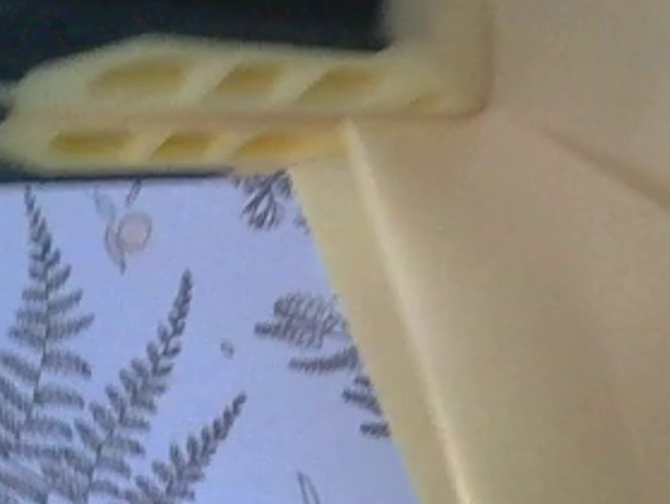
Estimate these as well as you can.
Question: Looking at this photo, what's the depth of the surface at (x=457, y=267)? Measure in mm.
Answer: Roughly 133 millimetres.

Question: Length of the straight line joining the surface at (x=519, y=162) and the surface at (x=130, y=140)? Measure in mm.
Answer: approx 57 millimetres

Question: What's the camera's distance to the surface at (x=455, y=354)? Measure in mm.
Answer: It's roughly 132 millimetres from the lens.

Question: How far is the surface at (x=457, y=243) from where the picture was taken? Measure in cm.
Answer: Maybe 13.3 centimetres.

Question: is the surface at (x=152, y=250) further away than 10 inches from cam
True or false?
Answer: false

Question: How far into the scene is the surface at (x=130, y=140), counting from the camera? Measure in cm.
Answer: Estimated at 11.4 centimetres.

